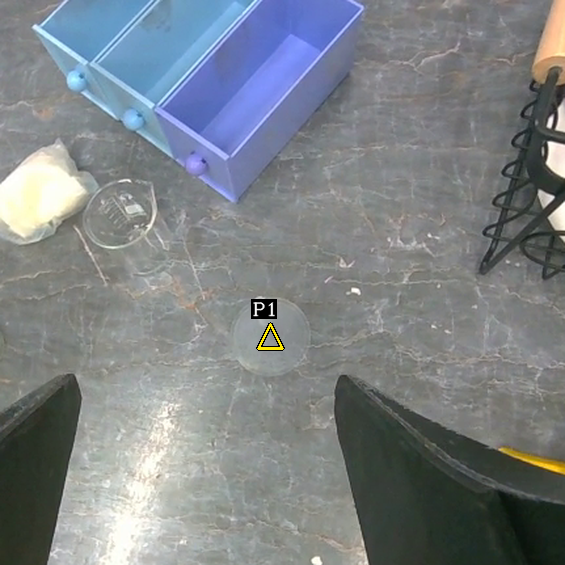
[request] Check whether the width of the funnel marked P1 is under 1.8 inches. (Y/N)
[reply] N
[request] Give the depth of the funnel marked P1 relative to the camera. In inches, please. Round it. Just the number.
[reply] 16
